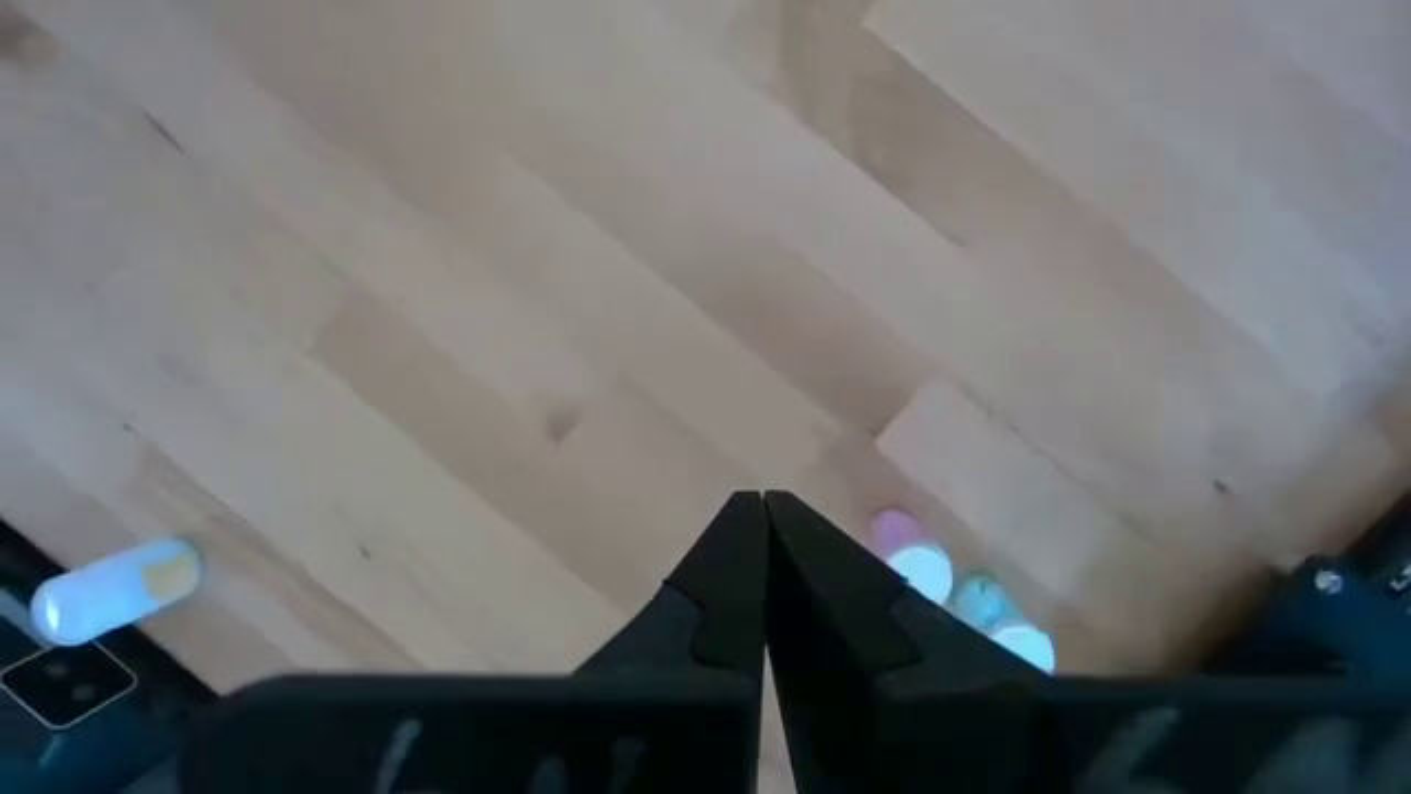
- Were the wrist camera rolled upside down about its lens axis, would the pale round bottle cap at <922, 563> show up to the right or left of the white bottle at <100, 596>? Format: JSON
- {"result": "left"}
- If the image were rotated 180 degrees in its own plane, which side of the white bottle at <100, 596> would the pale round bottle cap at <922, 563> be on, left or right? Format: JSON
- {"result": "left"}
